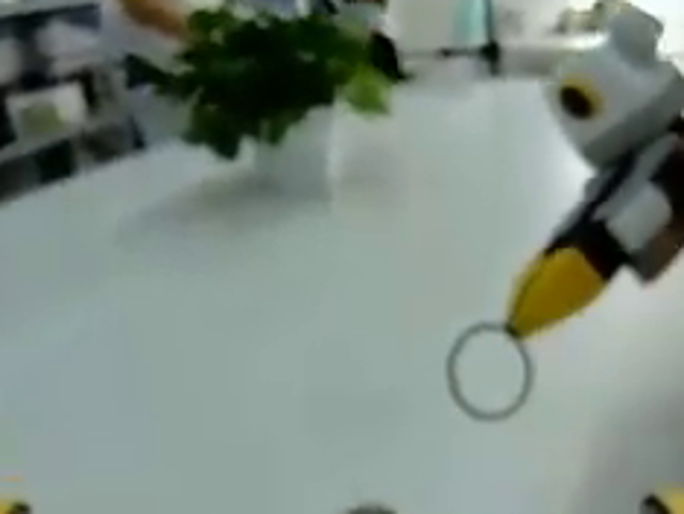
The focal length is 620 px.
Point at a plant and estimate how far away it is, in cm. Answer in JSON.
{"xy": [249, 77], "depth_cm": 87.8}
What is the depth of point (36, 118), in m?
2.432
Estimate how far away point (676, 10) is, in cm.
442.0
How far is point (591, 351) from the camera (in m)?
0.458
